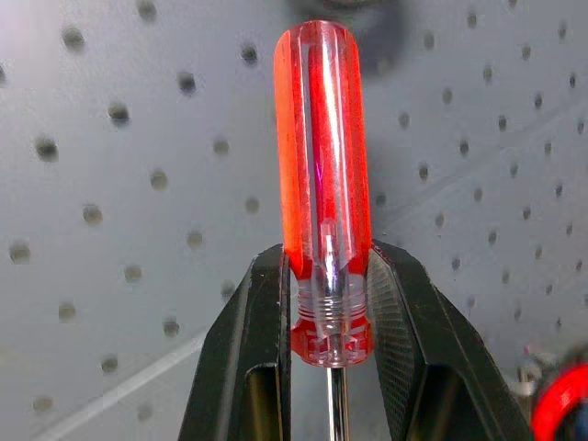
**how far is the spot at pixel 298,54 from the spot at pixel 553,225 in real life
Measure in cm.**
~19.8 cm

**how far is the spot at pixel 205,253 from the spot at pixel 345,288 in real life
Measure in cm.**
~7.2 cm

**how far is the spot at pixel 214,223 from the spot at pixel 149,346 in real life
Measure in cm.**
~5.7 cm

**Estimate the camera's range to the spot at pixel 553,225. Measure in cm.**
Looks like 21.0 cm.

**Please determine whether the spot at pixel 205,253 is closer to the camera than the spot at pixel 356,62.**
no

